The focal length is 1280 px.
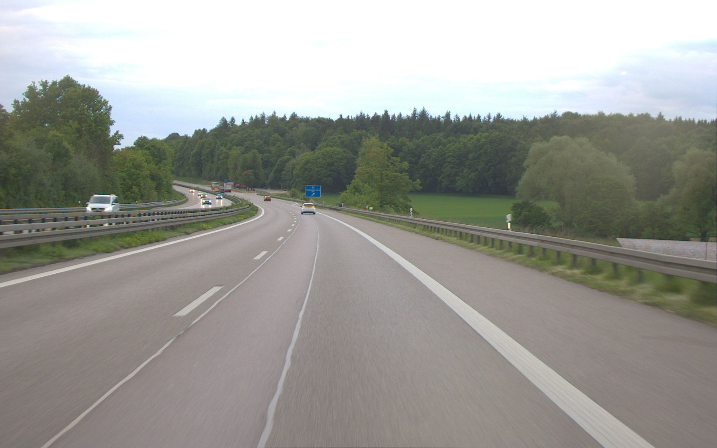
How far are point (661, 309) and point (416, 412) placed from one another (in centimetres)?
986

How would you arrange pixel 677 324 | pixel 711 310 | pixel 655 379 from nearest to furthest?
1. pixel 655 379
2. pixel 677 324
3. pixel 711 310

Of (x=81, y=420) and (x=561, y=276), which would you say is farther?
(x=561, y=276)

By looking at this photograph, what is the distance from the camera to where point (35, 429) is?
8447 millimetres

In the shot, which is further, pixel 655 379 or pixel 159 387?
pixel 655 379

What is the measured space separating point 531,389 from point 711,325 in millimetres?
6330

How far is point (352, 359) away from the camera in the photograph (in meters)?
12.2

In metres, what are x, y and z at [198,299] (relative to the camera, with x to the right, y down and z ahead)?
(-2.37, 1.20, 19.29)

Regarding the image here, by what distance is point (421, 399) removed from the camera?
9832mm

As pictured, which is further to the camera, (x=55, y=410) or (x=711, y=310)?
(x=711, y=310)

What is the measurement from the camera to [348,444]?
26.2 ft

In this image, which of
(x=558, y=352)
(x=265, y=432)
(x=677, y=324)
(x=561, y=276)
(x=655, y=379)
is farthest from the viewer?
(x=561, y=276)

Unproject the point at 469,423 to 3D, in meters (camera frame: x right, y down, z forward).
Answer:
(0.78, 1.39, 8.73)

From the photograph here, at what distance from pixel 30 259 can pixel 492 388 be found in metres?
20.8

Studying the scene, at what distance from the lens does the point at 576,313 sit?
693 inches

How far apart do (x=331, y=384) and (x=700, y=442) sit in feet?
11.2

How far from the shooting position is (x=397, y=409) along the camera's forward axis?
9362 mm

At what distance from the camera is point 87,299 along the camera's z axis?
19.2m

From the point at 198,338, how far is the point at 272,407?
477 centimetres

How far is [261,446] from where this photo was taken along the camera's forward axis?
7.84 metres

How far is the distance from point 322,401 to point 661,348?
16.7ft

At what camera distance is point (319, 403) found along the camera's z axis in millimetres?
9572

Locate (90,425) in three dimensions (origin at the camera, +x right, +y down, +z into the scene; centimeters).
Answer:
(-177, 137, 854)
